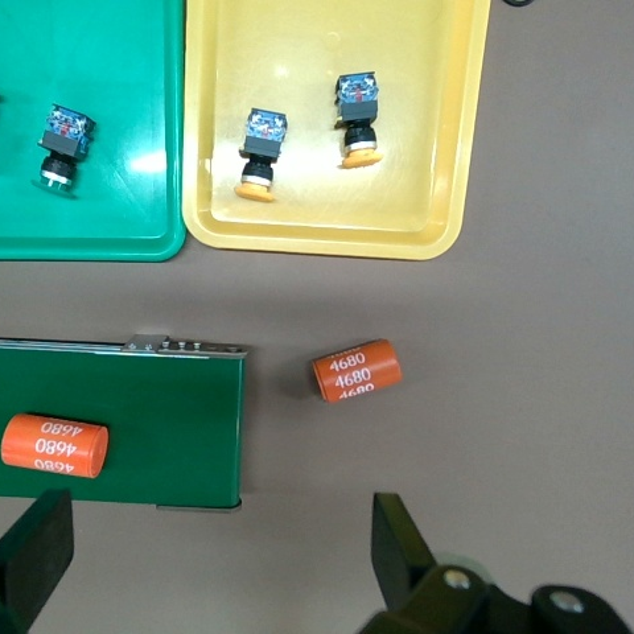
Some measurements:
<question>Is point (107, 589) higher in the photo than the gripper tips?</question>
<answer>no</answer>
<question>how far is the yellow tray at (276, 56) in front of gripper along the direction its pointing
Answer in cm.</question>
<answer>34.8 cm</answer>
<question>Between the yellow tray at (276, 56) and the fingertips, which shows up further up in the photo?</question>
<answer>the yellow tray at (276, 56)</answer>
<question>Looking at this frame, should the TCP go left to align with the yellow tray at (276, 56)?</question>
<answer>no</answer>
